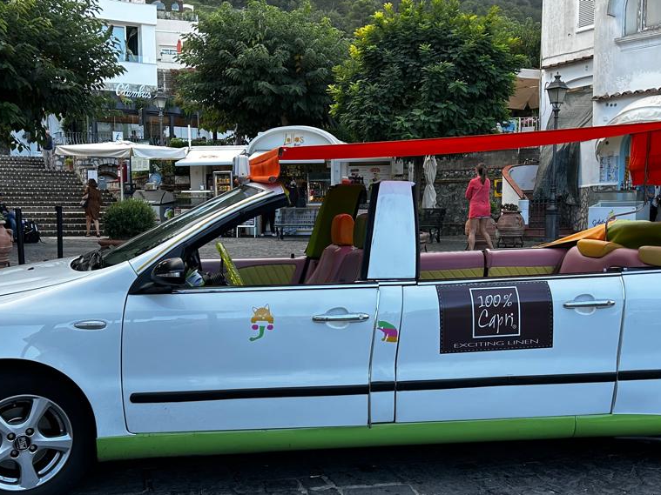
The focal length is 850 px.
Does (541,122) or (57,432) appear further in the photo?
(541,122)

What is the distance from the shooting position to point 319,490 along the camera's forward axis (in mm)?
4208

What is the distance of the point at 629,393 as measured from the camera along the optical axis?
4404mm

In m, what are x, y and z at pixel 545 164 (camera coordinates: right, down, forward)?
(5.87, -2.24, 23.38)

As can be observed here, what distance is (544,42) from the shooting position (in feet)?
87.0

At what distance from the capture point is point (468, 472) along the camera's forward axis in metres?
4.51

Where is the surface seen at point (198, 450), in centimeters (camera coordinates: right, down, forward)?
(-64, 98, 404)

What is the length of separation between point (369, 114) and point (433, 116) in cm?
195

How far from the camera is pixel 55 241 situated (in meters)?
23.8

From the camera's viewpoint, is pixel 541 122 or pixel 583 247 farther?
pixel 541 122

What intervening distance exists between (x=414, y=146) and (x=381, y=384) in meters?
1.23

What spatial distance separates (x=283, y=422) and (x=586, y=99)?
74.1ft

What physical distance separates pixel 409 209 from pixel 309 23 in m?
31.4

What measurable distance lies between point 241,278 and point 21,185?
28358mm

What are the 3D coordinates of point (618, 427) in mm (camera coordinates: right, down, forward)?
(1510, 944, 4391)

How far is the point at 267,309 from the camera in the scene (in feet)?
13.5

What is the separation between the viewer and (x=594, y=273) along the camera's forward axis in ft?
14.8

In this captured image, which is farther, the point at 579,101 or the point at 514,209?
the point at 579,101

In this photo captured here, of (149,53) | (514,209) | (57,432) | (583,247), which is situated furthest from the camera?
(149,53)

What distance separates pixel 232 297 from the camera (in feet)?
13.4

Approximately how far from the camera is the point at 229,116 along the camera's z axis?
33.7 metres

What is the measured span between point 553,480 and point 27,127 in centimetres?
1829

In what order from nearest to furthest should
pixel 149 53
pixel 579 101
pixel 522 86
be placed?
pixel 579 101 < pixel 522 86 < pixel 149 53
